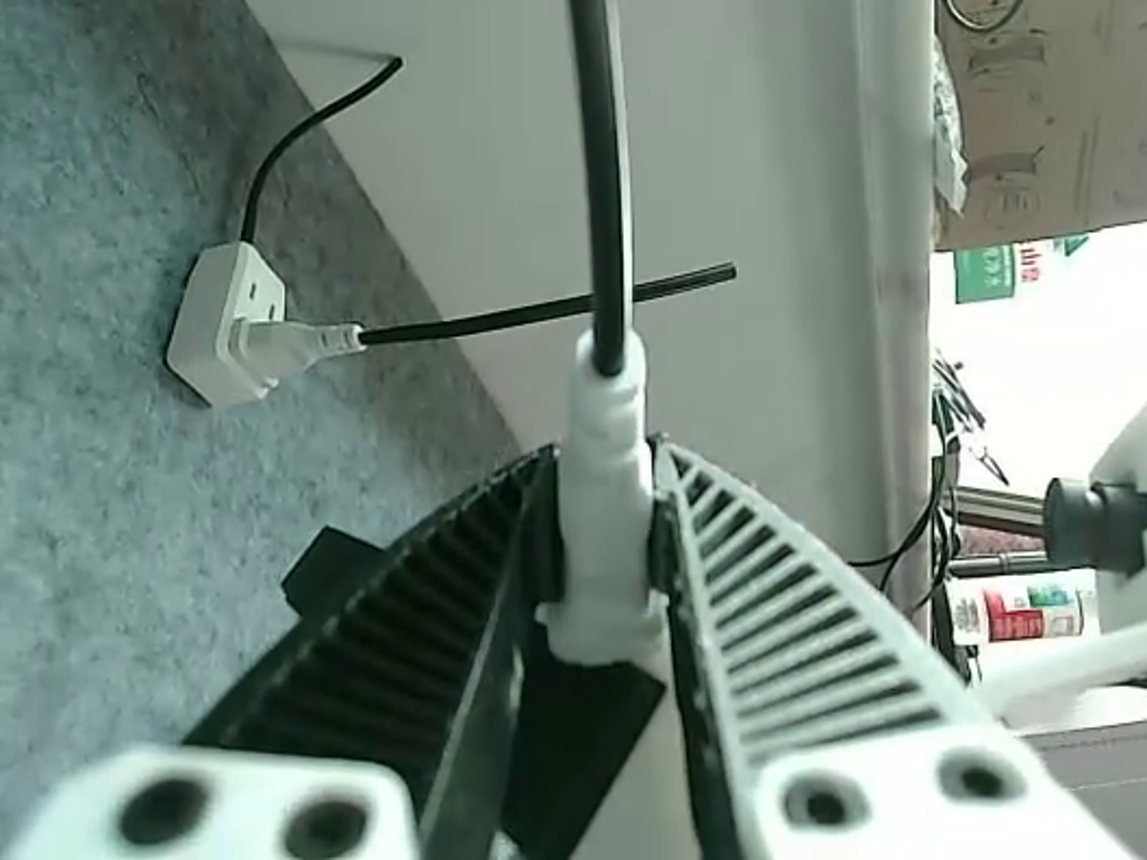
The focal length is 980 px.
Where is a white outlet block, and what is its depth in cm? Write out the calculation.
Position in the image: (231, 285)
Edges: (216, 405), (238, 242)
Size in pixels = √((238 − 216)² + (405 − 242)²) = 164 px
Actual size ≈ 5.4 cm
Distance = focal length × actual size ÷ size in pixels = 980 × 5.4 ÷ 164 = 32.3 cm
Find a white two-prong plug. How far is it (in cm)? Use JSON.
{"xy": [235, 348], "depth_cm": 31.1}
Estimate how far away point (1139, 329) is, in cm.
169.9
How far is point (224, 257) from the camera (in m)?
0.321
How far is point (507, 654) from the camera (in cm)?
10.2
